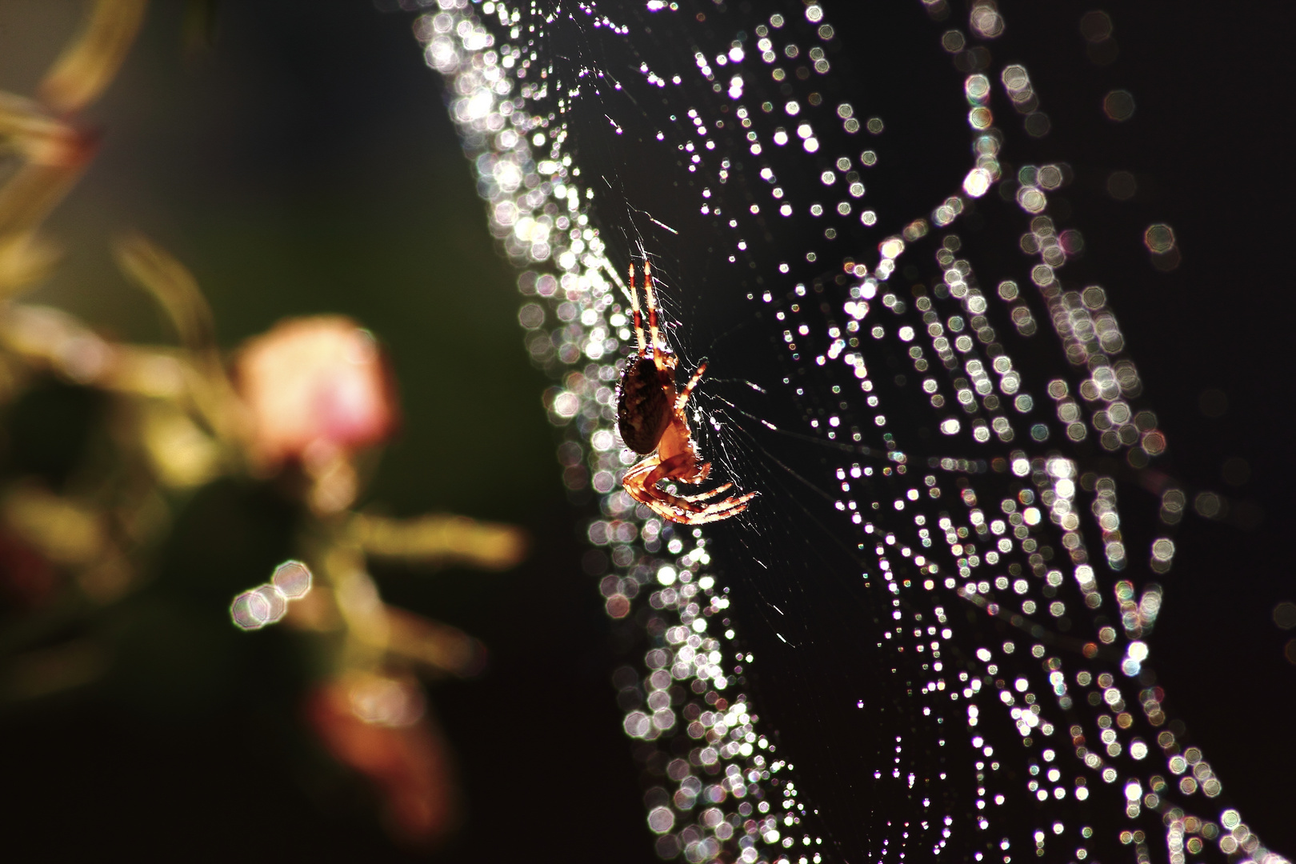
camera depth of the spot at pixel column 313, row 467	16.6 centimeters
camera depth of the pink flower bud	16.5 centimeters
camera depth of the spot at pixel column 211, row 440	16.9 centimeters
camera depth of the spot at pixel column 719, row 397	16.6 centimeters
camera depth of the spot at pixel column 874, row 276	20.3 centimeters
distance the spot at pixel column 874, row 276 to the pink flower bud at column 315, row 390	10.4 centimeters
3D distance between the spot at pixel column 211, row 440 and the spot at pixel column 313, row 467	1.8 centimeters
